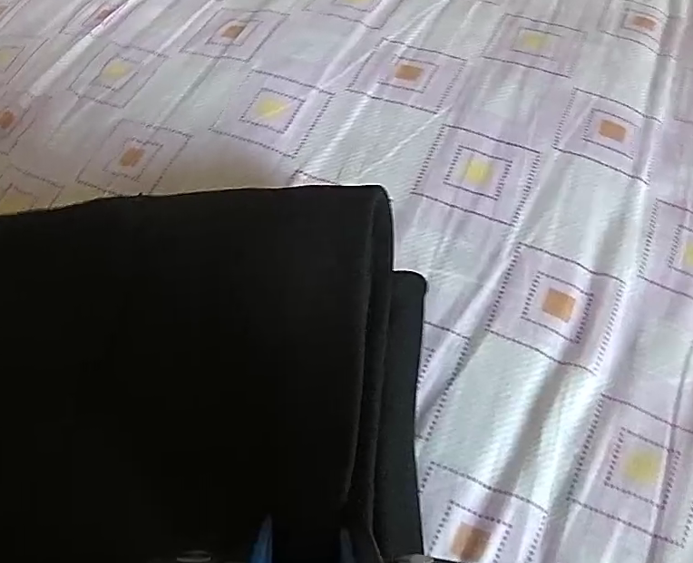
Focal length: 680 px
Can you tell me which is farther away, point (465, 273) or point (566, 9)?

point (566, 9)

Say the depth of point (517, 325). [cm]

19.4

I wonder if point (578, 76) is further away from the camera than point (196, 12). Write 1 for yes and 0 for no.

0

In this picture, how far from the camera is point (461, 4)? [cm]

27.5

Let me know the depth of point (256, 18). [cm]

28.1

